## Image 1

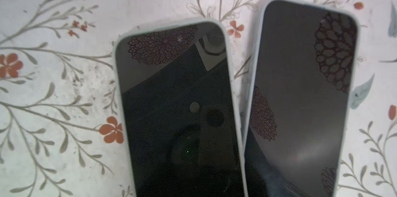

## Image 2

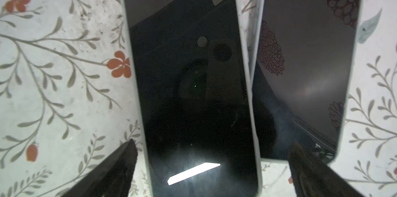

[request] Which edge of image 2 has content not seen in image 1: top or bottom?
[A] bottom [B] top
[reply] [A]
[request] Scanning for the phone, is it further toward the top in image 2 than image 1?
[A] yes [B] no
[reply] [A]
